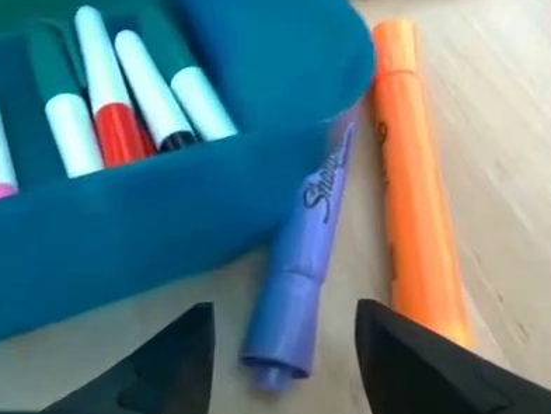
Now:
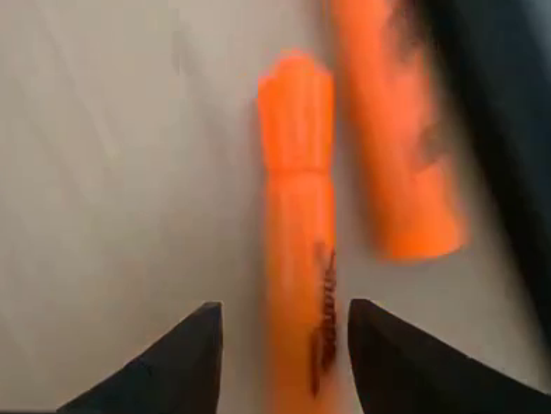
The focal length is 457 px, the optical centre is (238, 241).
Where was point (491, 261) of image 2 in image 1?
out of view
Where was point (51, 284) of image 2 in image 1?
[524, 185]
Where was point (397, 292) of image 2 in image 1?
out of view
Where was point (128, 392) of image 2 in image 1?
on the gripper
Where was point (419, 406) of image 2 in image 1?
on the gripper
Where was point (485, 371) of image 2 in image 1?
on the gripper
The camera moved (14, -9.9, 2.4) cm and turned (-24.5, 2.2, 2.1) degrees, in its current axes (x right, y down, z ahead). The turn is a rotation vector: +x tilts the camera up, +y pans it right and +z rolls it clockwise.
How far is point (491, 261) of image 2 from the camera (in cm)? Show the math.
Same point in image 1: out of view, so can't triangulate
Estimated depth ~ 12.7 cm
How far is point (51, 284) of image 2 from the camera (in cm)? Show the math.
Same point in image 1: (524, 185)
Lens distortion: small
Corrected for the turn = (524, 185) rotated by (24.5, -2.2, -2.1) degrees = (539, -47)
Parallax in x = 539 - 51 = 488 px
Pixels from centre = 539 - 238 = 301 px
Depth = (focal length * move right - pixels from centre * move ahead) / parallax = (457 * 14 - 301 * 2.4) / 488 = (6398 - 722.4) / 488 = 5675.6 / 488 = 11.6 cm
